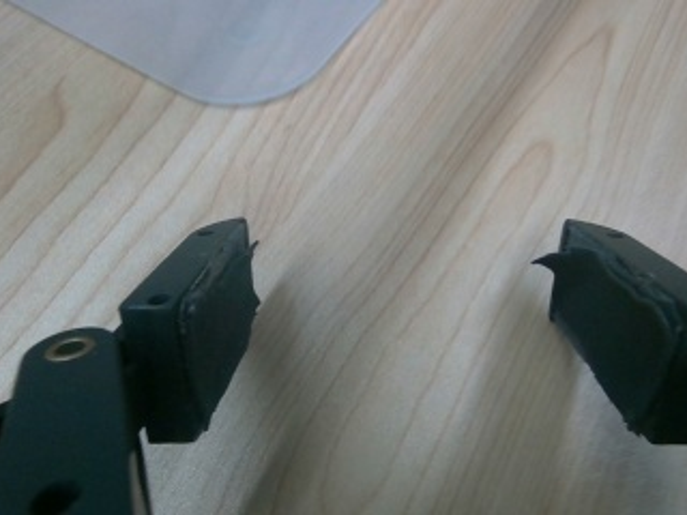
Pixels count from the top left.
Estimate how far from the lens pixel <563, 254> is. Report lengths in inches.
Roughly 3.4 inches.
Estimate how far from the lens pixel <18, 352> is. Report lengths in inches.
Roughly 4.3 inches.
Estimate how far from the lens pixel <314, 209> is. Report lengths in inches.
Roughly 4.7 inches.
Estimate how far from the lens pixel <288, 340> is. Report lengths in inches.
Roughly 4.2 inches.
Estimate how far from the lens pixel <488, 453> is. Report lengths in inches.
Roughly 3.7 inches.
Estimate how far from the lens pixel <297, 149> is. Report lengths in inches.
Roughly 4.9 inches.
